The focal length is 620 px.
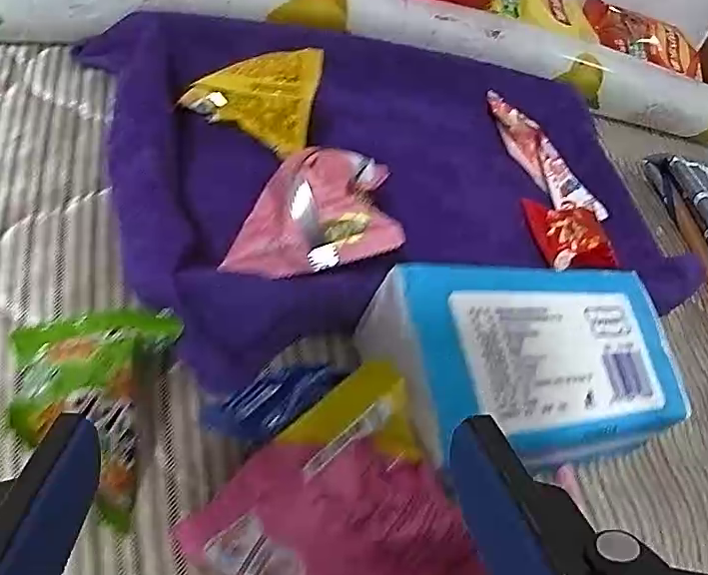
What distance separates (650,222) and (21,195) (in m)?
0.469

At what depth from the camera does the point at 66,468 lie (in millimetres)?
92

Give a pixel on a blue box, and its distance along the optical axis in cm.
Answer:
[525,359], 25.3 cm

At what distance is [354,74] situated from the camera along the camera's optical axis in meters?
0.407

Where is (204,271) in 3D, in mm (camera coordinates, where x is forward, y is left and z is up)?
(243, 60, 7)

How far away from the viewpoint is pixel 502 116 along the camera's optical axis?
1.423 ft

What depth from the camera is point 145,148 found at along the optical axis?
27.3cm

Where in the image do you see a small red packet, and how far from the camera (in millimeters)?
(569, 235), 375 millimeters

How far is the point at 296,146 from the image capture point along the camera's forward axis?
333 mm

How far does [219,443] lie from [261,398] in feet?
0.103

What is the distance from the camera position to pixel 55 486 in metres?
0.086

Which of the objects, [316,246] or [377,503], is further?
[316,246]

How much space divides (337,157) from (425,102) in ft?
0.601

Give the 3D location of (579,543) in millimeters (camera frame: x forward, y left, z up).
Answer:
(80, -34, -37)

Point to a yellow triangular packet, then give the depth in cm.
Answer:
(261,92), 31.8 cm

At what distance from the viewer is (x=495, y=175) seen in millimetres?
419

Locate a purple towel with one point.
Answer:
(385, 170)

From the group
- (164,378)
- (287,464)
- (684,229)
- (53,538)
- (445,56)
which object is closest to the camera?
(53,538)

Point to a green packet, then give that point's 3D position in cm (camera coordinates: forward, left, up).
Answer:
(85, 370), at (19.3, 9.1, -2.9)

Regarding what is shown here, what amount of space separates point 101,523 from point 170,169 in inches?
6.45

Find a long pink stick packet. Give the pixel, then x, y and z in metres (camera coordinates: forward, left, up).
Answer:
(536,151), at (0.431, -0.136, 0.098)

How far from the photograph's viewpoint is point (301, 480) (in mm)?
198

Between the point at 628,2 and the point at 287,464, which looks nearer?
the point at 287,464
